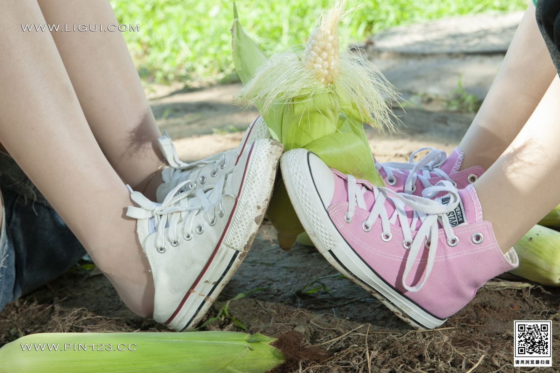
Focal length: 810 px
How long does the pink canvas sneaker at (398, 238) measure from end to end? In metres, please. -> 0.236 metres.
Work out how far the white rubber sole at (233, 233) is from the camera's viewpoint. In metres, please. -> 0.839 metres.
